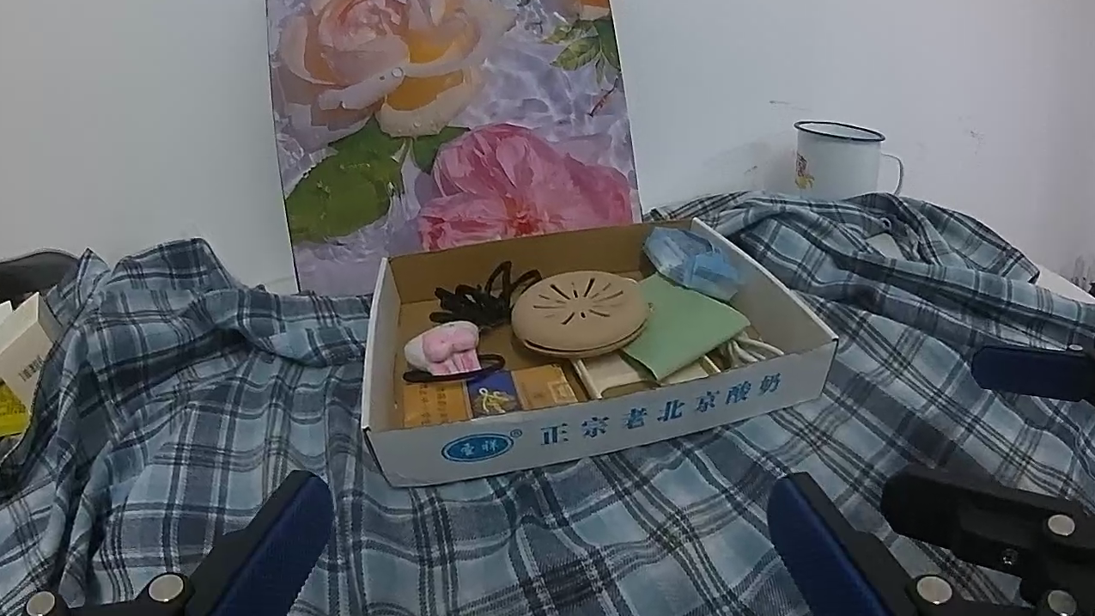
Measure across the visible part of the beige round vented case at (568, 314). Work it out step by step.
True size ~ 7.9 cm
Edge pixels: (513, 314), (647, 314)
Size in pixels = 647 - 513 = 134 px
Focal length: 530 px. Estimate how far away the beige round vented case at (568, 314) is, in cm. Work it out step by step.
Depth = focal length * true size / size in pixels = 530 * 7.9 / 134 = 31.2 cm
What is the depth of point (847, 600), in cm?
7.1
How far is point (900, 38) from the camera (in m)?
0.574
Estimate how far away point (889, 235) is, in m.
0.467
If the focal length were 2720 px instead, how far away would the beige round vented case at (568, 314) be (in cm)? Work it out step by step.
Depth = focal length * true size / size in pixels = 2720 * 7.9 / 134 = 160.4 cm
